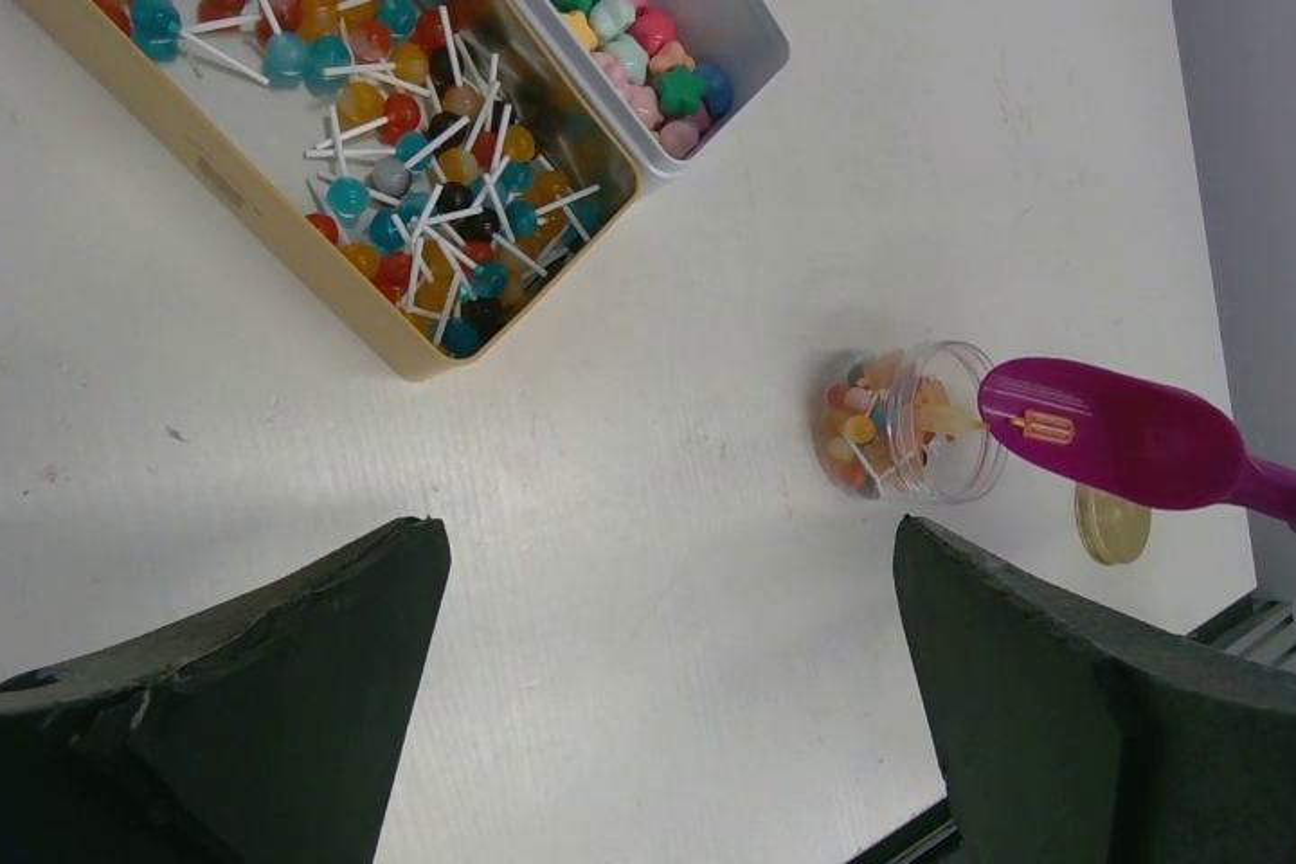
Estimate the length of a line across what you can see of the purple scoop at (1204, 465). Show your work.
Actual span ≈ 4.6 cm
Edge pixels: (1193, 509), (1219, 411)
Span in pixels = sqrt((1219 - 1193)^2 + (509 - 411)^2) = 101 px
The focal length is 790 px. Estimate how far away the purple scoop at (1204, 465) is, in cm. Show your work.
Depth = focal length * actual span / span in pixels = 790 * 4.6 / 101 = 36.0 cm
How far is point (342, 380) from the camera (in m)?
0.287
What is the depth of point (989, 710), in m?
0.103
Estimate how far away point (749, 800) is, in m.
0.376
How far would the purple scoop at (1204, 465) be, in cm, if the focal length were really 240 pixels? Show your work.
Depth = focal length * actual span / span in pixels = 240 * 4.6 / 101 = 10.9 cm
